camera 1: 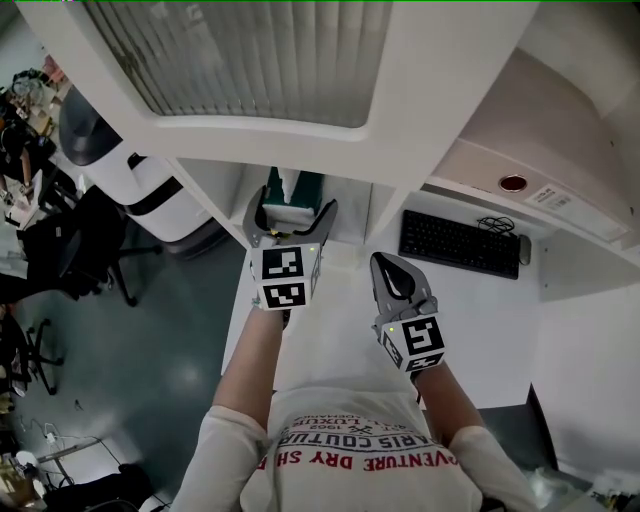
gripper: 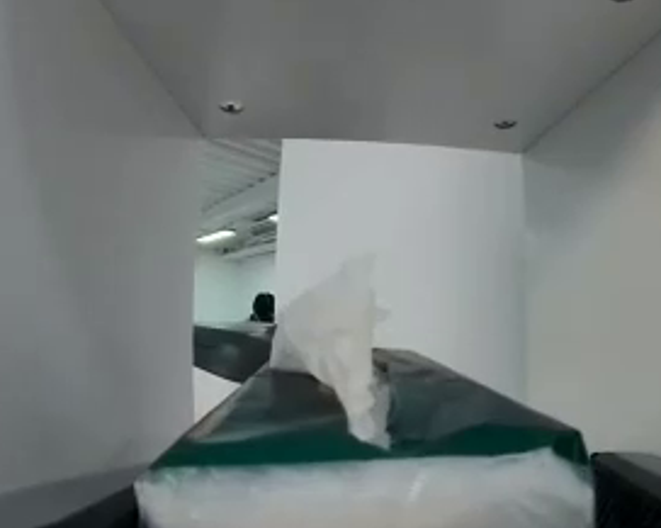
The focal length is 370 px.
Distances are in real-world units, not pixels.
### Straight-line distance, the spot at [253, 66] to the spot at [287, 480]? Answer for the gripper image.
That's roughly 19.5 cm.

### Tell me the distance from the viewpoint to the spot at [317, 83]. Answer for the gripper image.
The camera is 20.3 cm from the spot at [317, 83].

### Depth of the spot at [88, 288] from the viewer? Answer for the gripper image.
The camera is 14.4 cm from the spot at [88, 288].

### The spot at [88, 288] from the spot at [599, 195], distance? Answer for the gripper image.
Best guess: 26.1 cm.

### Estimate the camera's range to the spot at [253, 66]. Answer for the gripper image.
It's about 18.8 cm away.

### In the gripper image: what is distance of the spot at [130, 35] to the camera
Close to 15.4 cm.

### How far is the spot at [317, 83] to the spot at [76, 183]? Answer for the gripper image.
It's about 13.4 cm.

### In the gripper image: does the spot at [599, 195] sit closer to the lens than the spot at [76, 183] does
no

